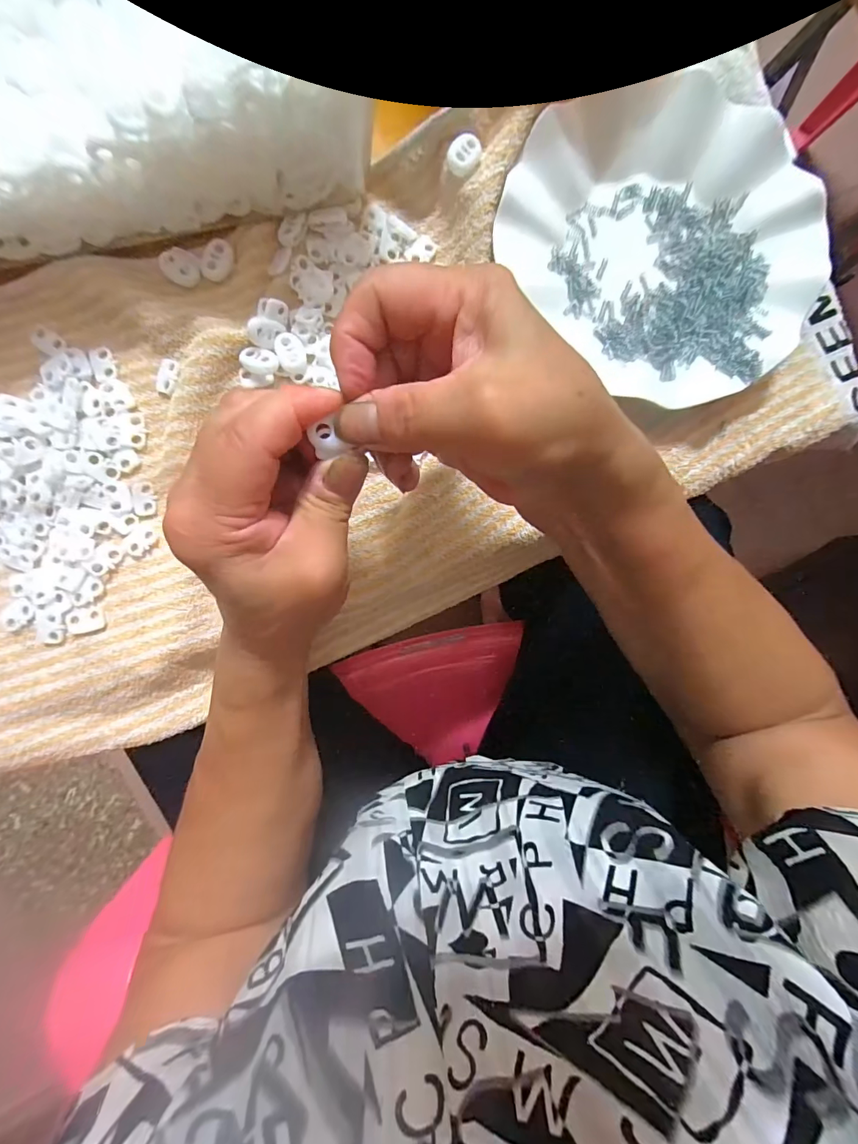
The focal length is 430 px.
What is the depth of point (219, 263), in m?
0.24
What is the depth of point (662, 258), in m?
0.24
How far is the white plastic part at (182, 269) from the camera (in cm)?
24.4
